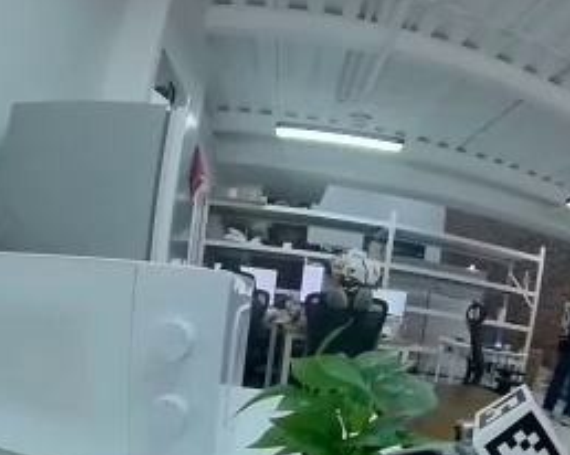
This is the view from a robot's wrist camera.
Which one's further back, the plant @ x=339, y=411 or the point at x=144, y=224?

the point at x=144, y=224

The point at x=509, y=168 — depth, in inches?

~151.2 in

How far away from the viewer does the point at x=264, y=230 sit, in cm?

~401.3 cm

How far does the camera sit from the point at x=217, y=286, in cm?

~31.1 cm

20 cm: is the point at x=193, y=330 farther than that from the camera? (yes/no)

yes

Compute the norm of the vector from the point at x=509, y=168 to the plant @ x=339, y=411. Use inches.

~179.2 in

